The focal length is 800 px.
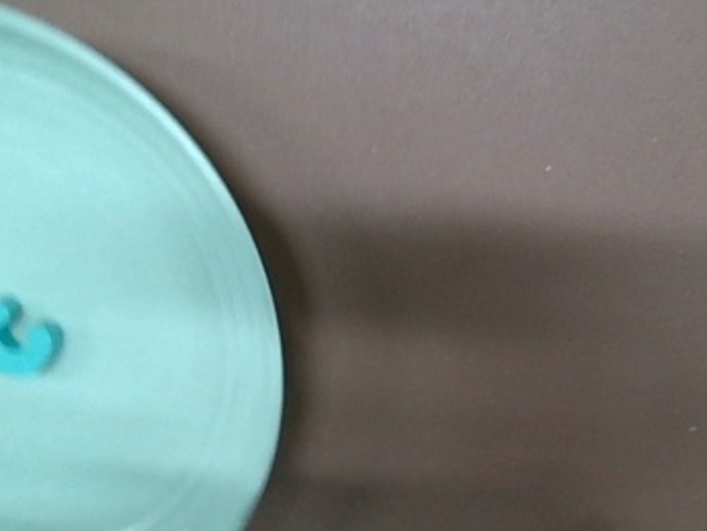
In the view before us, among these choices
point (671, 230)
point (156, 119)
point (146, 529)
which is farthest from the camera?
point (146, 529)

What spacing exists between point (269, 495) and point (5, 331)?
9.6cm

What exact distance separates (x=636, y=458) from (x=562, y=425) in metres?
0.026

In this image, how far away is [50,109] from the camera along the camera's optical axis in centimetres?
22.9

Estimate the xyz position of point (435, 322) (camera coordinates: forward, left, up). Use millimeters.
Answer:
(238, -25, -17)

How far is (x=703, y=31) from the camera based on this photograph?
215mm

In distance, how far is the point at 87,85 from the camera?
0.712 feet

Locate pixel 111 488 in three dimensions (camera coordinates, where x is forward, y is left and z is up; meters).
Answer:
(0.253, 0.078, -0.072)

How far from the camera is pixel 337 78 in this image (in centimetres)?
22.7

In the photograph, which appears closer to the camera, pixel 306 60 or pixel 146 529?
pixel 306 60

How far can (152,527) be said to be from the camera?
0.249 metres

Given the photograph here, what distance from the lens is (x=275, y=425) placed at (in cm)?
21.8

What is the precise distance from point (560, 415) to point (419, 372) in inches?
1.79

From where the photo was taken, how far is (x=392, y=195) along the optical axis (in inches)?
9.12

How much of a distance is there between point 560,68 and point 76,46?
0.416ft

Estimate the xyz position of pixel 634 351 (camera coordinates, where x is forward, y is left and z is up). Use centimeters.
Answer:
(23.4, -8.4, -2.6)

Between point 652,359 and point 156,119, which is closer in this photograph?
point 156,119

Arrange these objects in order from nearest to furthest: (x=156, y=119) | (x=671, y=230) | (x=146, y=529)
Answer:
(x=156, y=119)
(x=671, y=230)
(x=146, y=529)

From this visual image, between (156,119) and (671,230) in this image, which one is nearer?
(156,119)

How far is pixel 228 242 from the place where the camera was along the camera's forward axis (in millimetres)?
220

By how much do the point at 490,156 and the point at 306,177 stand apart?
5.3 cm

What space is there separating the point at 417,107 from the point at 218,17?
2.39 inches

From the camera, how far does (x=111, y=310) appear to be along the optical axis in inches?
9.51
